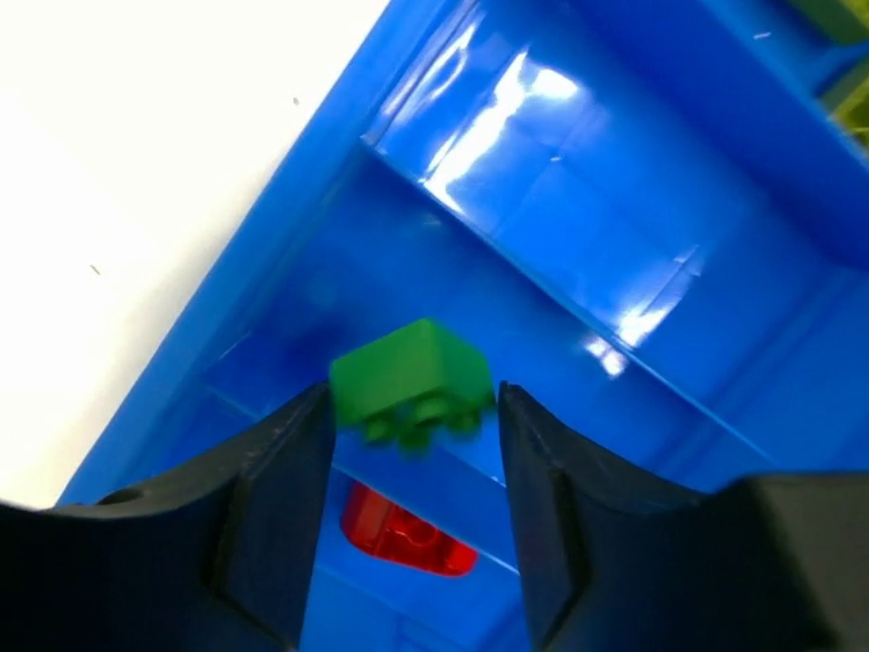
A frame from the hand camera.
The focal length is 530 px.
[request] Hooking the blue tray at pixel (x=614, y=189) and towing it rightward across the picture would take it which way, toward the centre or away from the centre?
[reply] away from the centre
[request] Panning which way, right or left, would bring the blue tray at pixel (x=614, y=189) through the centre of the view before it exits?
[reply] right
